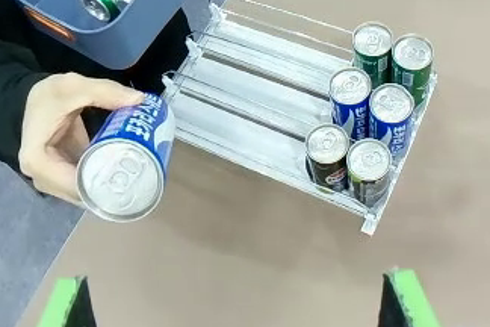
Is the blue can near (x=117, y=186) or is the dark can near (x=328, y=141) the farther one from the camera?
Answer: The dark can
I'm wondering whether the dark can near (x=328, y=141) is less wide than 0.022 m. (yes/no)
Answer: No
Length of the straight line joining the blue can near (x=117, y=186) and the dark can near (x=328, y=141)? I need it in metres.
Answer: 0.327 m
